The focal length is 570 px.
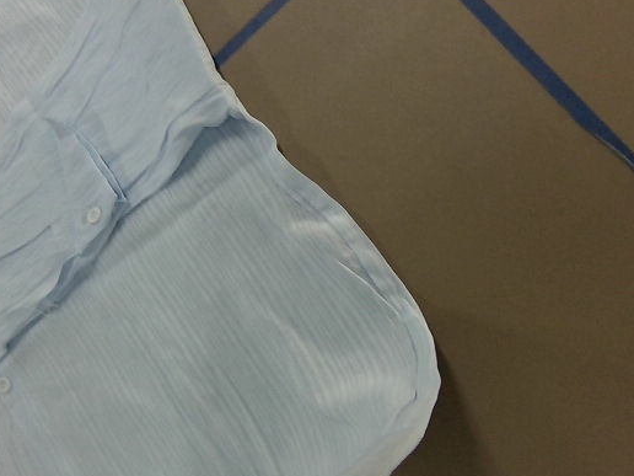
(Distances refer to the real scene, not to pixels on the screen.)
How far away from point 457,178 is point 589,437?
0.501 ft

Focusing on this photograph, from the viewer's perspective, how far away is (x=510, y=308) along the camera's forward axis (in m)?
0.314

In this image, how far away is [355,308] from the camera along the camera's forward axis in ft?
1.117

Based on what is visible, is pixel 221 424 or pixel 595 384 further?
pixel 221 424

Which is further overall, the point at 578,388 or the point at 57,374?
the point at 57,374

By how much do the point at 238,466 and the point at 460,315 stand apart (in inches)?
6.49

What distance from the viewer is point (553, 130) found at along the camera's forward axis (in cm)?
31.8

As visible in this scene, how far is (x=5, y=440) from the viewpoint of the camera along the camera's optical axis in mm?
417

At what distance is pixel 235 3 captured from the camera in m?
0.398

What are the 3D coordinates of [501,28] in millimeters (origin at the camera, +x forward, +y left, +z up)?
(333, -108, 122)

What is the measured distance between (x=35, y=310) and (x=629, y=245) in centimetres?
39.7

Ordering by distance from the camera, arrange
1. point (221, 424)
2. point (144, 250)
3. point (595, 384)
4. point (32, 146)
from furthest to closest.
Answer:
1. point (32, 146)
2. point (144, 250)
3. point (221, 424)
4. point (595, 384)

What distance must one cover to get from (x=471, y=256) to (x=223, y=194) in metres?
0.165

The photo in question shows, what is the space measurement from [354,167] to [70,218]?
21.9 centimetres

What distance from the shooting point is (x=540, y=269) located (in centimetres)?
31.2

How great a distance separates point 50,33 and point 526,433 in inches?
17.64

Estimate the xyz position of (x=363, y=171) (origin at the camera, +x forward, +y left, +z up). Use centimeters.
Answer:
(35.2, -2.8, 4.1)

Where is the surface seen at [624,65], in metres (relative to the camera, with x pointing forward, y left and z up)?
(0.309, -0.165, 0.093)

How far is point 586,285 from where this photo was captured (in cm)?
30.3

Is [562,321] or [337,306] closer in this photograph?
[562,321]

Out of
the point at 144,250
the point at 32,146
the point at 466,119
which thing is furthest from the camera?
the point at 32,146

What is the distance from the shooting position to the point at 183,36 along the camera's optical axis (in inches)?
15.50

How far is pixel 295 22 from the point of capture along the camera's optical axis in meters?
0.380
